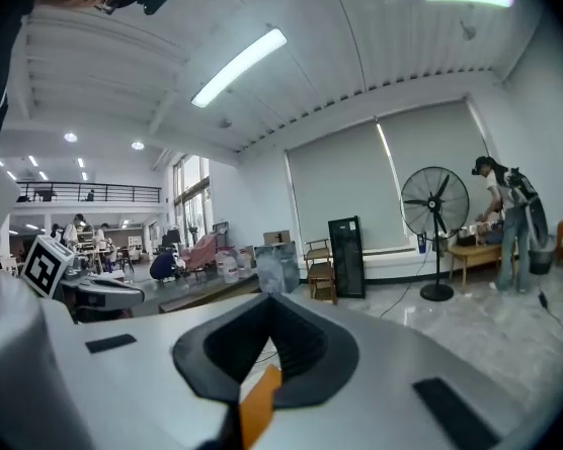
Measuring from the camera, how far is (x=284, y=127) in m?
2.59

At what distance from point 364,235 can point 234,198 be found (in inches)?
110.81

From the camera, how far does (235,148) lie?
305.2 cm

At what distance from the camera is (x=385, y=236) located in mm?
2142

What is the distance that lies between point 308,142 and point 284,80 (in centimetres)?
124.5

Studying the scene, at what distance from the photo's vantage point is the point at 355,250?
71.03 inches

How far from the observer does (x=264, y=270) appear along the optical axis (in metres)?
2.41

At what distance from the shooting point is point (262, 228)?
309.3 centimetres

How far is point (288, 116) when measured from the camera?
7.580ft

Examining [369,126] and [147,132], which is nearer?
[147,132]

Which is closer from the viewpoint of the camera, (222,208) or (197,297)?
(197,297)

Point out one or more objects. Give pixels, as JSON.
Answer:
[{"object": "pillow", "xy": [258, 407]}]

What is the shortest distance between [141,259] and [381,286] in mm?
7421

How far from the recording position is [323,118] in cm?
219.7

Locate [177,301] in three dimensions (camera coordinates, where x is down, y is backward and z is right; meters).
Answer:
(1.097, -1.742, -1.436)

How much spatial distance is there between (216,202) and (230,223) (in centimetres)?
81.1

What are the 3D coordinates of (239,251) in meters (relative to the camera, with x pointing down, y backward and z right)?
(0.532, -2.955, -0.836)

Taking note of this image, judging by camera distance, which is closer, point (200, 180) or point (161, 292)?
point (161, 292)
